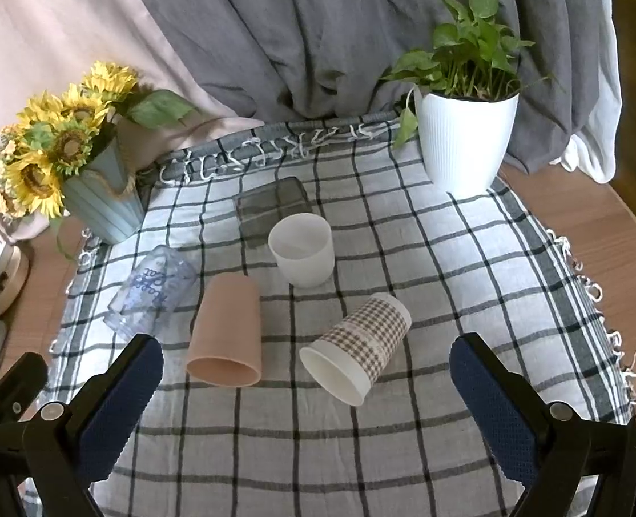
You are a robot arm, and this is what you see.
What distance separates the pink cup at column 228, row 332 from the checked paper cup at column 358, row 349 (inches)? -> 4.7 inches
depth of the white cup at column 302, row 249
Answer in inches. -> 14.7 inches
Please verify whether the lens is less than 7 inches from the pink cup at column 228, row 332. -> No
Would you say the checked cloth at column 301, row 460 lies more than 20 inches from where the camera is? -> No
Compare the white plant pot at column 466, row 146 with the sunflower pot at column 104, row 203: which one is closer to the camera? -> The white plant pot
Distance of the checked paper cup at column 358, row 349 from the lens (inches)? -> 11.2 inches
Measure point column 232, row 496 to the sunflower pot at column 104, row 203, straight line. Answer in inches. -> 17.0 inches
